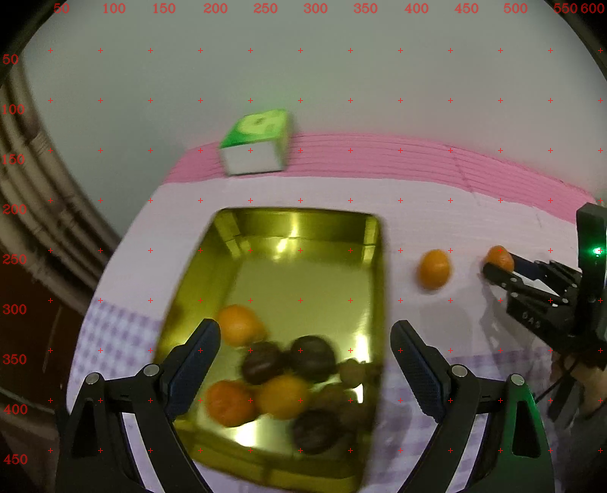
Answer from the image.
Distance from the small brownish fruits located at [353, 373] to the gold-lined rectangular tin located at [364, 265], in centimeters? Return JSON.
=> {"value_cm": 11.4}
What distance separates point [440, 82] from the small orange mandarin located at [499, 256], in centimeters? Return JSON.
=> {"value_cm": 32.3}
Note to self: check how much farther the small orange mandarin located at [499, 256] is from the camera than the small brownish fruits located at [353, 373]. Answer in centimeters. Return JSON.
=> {"value_cm": 2.7}
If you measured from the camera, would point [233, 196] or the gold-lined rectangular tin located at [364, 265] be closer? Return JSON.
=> {"value": "gold-lined rectangular tin located at [364, 265]"}
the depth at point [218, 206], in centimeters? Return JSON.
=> {"value_cm": 31.6}
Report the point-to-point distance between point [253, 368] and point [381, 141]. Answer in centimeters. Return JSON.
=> {"value_cm": 41.5}
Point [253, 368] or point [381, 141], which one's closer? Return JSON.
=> {"value": "point [253, 368]"}
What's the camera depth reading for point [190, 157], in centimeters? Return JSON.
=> {"value_cm": 43.4}
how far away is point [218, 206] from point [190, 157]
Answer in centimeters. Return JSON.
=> {"value_cm": 22.5}
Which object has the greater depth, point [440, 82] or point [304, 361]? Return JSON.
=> {"value": "point [440, 82]"}
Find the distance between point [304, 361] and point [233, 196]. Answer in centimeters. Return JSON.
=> {"value_cm": 25.6}
